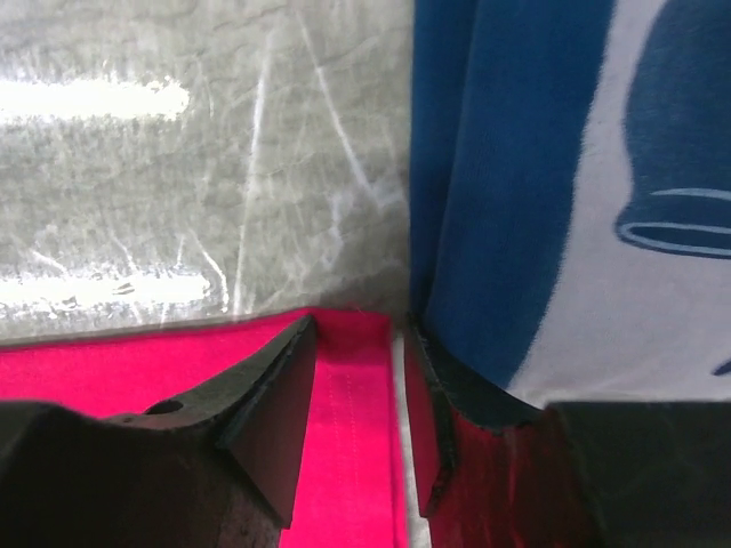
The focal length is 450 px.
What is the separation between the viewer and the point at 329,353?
6.28 inches

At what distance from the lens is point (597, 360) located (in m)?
0.172

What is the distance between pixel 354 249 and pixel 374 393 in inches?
2.27

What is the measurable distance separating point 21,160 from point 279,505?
117 mm

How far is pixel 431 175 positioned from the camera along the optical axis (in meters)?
0.137

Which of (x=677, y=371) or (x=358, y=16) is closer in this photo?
(x=358, y=16)

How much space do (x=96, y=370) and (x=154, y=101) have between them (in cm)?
9.2

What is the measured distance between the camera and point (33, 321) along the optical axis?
0.143 metres

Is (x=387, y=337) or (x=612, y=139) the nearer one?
(x=612, y=139)

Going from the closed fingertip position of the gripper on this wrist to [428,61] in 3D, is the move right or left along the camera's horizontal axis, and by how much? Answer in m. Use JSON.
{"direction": "right", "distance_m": 0.020}

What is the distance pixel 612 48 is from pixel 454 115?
0.045 metres

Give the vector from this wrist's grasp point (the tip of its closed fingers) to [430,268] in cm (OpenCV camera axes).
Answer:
(2.4, -1.9, 0.1)

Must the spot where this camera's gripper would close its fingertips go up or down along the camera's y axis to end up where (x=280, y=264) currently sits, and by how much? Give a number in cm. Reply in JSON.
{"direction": "up", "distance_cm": 2.1}

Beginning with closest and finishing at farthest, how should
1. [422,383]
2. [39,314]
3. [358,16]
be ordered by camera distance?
[422,383] < [358,16] < [39,314]

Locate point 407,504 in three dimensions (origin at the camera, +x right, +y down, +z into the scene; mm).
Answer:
(14, 101, 194)

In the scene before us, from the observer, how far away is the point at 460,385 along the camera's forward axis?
0.088 meters

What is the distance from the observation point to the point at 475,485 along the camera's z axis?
5.5 cm

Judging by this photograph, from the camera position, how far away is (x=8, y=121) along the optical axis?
0.120 metres

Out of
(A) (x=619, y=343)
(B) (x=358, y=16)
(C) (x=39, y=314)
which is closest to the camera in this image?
(B) (x=358, y=16)

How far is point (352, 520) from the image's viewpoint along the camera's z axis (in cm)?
18.8

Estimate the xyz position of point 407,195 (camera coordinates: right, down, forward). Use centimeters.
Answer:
(1.0, -2.4, 14.1)

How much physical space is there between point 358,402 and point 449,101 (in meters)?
0.110

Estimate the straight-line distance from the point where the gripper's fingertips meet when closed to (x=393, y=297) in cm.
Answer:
1.6

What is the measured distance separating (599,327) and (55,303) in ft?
0.613

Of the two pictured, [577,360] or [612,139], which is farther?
[577,360]

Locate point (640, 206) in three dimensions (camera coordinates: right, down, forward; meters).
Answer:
(0.086, -0.021, 0.145)

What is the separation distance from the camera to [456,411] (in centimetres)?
7.3
